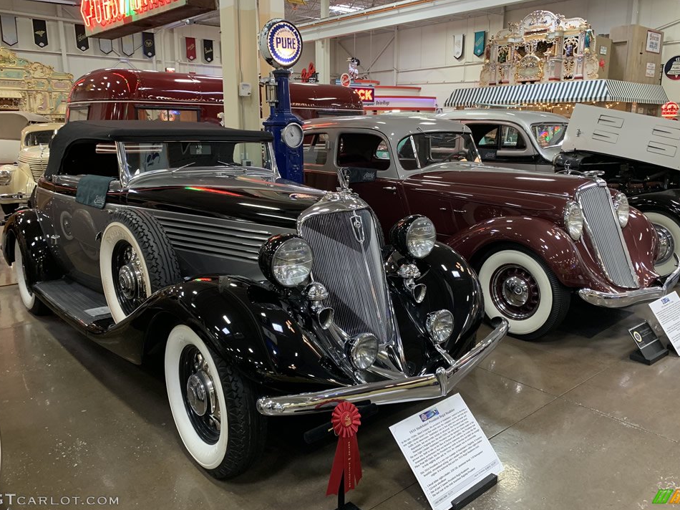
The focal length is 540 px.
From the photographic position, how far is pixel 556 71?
1440 cm

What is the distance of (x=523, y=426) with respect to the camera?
2840 mm

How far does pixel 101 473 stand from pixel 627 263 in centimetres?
371

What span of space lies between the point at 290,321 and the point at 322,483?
74 centimetres

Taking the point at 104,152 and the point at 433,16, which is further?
the point at 433,16

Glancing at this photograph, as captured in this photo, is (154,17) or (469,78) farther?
(469,78)

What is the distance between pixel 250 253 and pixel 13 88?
2059cm

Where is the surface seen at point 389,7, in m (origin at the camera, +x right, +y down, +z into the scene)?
(1.46, -7.35, 15.97)

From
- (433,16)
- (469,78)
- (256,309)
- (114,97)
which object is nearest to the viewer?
(256,309)

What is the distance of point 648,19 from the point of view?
16.5m

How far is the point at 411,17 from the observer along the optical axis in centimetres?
1571

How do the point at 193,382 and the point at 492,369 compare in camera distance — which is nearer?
the point at 193,382

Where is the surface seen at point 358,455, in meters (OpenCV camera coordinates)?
(0.07, 0.77, 2.08)

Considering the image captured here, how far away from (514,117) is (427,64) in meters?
18.1

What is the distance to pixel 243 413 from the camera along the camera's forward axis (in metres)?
2.18

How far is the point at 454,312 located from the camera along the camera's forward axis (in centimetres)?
283

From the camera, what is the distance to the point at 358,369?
2353 mm

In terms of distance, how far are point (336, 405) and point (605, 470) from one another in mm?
1360

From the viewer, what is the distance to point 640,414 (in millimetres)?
2964

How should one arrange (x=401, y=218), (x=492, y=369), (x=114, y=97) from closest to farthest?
(x=492, y=369) → (x=401, y=218) → (x=114, y=97)

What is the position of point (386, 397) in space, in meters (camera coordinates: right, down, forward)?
(0.18, 0.56, 2.13)

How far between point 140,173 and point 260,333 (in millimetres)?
1871

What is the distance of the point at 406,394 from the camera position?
7.07ft
